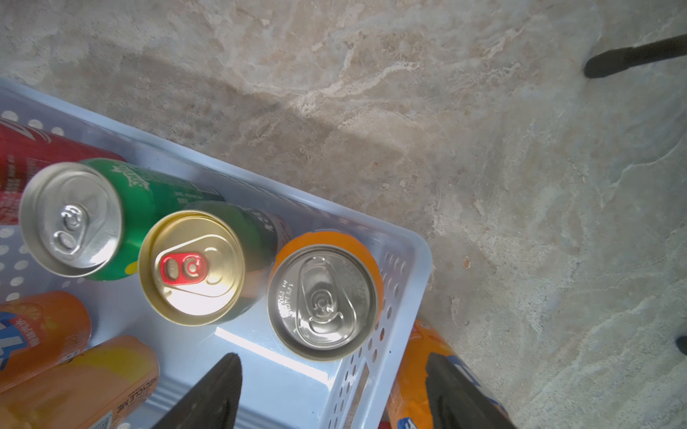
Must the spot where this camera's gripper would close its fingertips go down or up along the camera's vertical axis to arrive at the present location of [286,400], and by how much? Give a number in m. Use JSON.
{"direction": "down", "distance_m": 0.108}

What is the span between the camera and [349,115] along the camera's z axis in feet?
0.75

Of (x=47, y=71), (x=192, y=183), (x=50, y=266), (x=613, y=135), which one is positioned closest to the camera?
(x=50, y=266)

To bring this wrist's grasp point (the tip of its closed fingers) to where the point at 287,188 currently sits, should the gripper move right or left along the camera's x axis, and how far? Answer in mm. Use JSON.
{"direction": "left", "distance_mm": 29}

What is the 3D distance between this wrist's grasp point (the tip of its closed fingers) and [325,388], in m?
0.17

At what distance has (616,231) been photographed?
0.729ft

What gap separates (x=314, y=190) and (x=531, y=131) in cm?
20.8

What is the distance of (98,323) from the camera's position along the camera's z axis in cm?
24.6

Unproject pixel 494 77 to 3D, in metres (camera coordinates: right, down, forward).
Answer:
(0.150, -0.129, 0.222)

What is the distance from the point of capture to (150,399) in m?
0.25

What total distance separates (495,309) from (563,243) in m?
0.08

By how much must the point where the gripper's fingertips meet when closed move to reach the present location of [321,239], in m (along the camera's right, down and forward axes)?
(-0.006, -0.045, 0.028)

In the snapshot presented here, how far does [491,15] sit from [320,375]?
353mm

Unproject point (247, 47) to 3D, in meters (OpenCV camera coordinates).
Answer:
(-0.082, -0.163, 0.233)

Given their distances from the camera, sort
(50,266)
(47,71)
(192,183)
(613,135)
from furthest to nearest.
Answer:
(47,71), (613,135), (192,183), (50,266)

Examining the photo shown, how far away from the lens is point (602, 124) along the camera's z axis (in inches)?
8.64

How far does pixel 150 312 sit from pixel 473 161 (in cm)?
34.5

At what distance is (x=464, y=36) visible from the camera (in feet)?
0.73

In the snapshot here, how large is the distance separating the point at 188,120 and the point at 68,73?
13.1cm

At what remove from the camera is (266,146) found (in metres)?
0.23

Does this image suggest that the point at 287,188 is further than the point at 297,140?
No

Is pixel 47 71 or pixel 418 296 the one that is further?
pixel 47 71

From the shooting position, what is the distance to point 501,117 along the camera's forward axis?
22.3 cm

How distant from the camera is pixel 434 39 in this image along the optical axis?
0.735 feet

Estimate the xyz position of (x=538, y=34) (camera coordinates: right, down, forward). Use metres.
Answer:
(0.187, -0.164, 0.219)

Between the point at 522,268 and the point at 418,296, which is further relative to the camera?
the point at 522,268

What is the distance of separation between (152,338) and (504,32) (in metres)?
0.43
